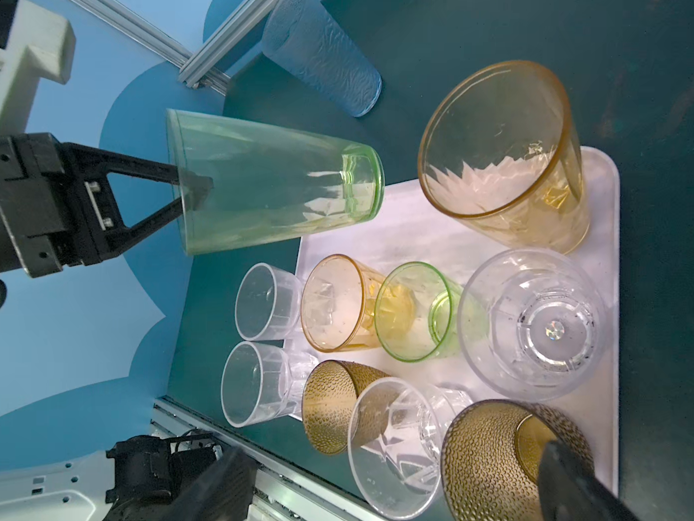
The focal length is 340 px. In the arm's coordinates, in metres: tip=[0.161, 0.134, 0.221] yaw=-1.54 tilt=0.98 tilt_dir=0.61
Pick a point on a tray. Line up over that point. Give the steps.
Tray: pixel (411, 233)
Spot straight below the gripper: (560, 411)
Offset right in the picture ≈ -0.129 m
Offset up in the picture ≈ 0.170 m
Picture right, in the arm's axes = (cos(yaw), sin(yaw)) = (cos(-1.54), sin(-1.54)) = (0.031, -1.000)
Picture up, in the arm's axes = (-sin(yaw), cos(yaw)) = (1.000, 0.031)
Move = offset right × picture right + offset up × picture up = -0.129 × (0.031, -1.000) + 0.170 × (1.000, 0.031) = (0.166, 0.134) m
Goal = tip + move = (0.161, 0.134) + (0.166, 0.134) = (0.327, 0.268) m
Length of the move = √(0.166² + 0.134²) = 0.213 m
Lined up before the move (within 0.02 m)? 0.213 ≥ 0.02, so no
